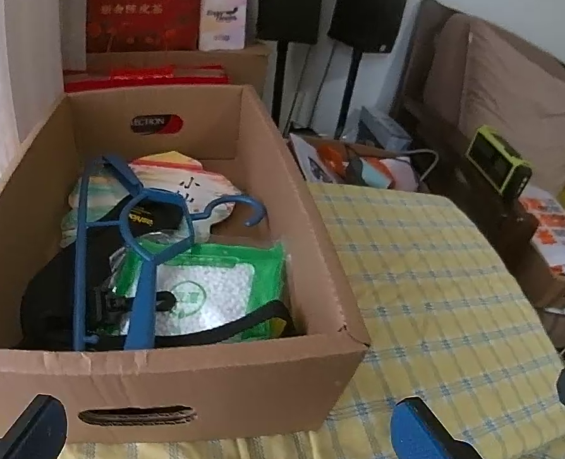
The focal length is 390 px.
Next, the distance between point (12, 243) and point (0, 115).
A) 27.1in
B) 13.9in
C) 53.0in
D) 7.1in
D)
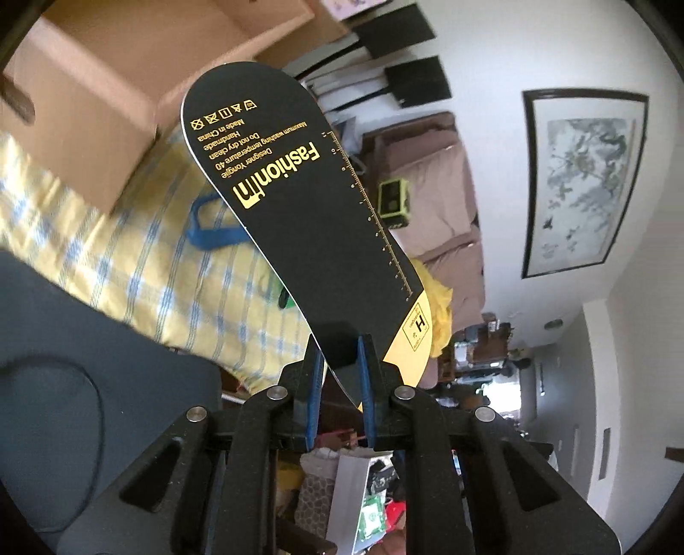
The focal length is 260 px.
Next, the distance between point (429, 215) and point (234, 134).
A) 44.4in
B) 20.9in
A)
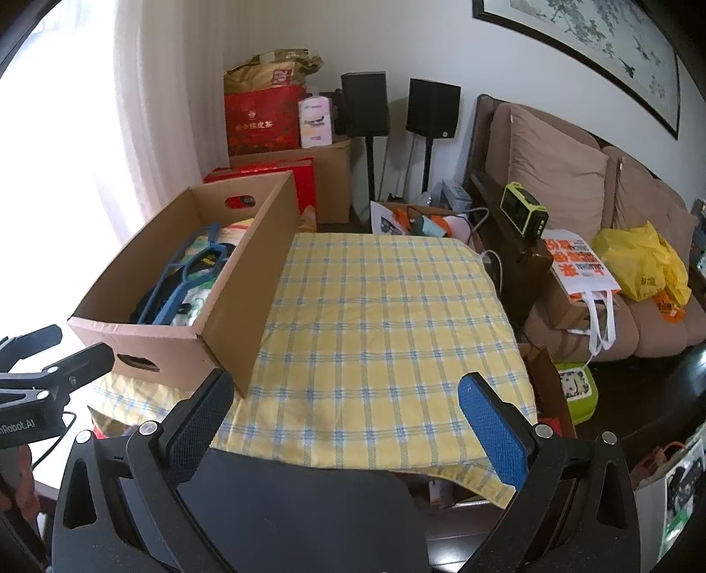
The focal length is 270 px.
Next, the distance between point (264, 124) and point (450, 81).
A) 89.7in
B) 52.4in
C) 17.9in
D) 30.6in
D)
